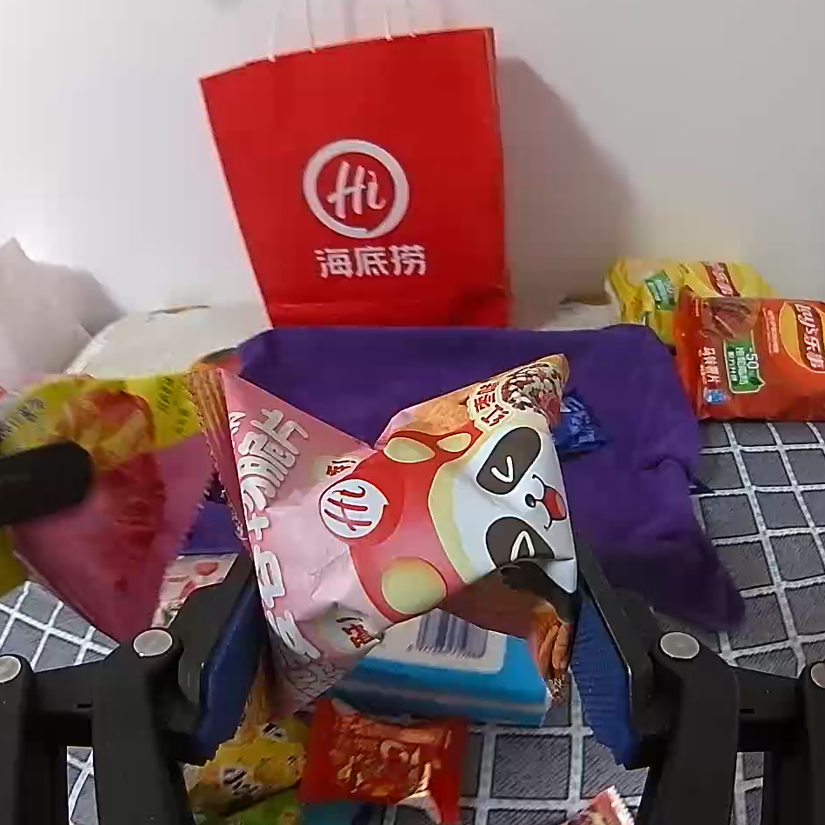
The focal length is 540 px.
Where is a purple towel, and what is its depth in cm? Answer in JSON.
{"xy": [630, 491], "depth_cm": 32.6}
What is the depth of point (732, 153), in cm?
43.1
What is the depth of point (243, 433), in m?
0.101
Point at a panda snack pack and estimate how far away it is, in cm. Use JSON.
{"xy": [451, 515], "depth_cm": 8.5}
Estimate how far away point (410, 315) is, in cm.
46.6
